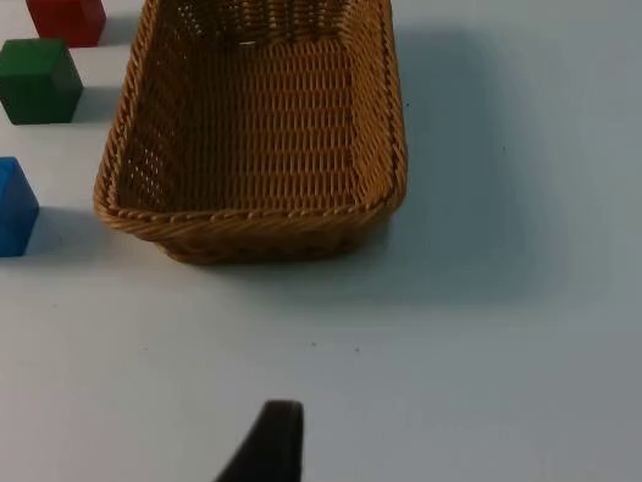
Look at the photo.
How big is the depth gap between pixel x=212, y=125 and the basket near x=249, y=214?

roughly 15.3 cm

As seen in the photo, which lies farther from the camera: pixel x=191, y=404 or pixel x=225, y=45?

pixel x=225, y=45

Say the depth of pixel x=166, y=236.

roughly 45.6 cm

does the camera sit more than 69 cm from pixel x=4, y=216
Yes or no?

no

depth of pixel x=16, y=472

roughly 42.0 cm

